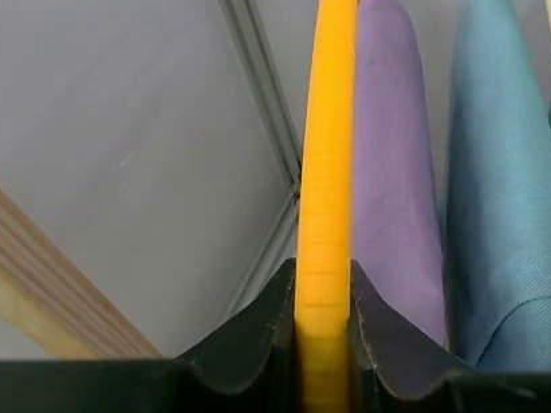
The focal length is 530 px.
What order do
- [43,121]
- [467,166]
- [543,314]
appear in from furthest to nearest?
1. [43,121]
2. [467,166]
3. [543,314]

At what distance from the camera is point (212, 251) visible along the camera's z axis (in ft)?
2.250

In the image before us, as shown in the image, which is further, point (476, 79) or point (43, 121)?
point (43, 121)

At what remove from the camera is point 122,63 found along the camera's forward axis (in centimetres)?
50.2

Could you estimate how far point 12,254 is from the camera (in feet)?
0.767

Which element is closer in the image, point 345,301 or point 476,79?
point 345,301

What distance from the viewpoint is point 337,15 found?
0.140 m

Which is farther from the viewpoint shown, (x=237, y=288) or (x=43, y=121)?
(x=237, y=288)

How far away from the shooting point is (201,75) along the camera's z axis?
1.982 feet

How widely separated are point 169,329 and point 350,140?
0.559 metres

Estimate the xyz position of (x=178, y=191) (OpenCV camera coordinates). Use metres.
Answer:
(-0.108, -0.017, 0.605)

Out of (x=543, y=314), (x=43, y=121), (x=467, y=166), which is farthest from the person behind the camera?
(x=43, y=121)

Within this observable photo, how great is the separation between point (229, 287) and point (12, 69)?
41.5 centimetres

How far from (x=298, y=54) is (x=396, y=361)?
2.035ft

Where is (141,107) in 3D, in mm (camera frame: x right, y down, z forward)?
(-132, -98, 532)

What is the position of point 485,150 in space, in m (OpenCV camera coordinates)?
(0.101, -0.027, 0.244)

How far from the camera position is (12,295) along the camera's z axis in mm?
230

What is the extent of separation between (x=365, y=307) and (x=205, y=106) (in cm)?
54.0

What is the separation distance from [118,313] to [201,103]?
0.346 m

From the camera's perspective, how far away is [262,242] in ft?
2.560

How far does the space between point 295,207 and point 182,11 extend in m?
0.347

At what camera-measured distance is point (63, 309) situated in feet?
0.849

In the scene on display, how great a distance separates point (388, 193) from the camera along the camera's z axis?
0.201 metres
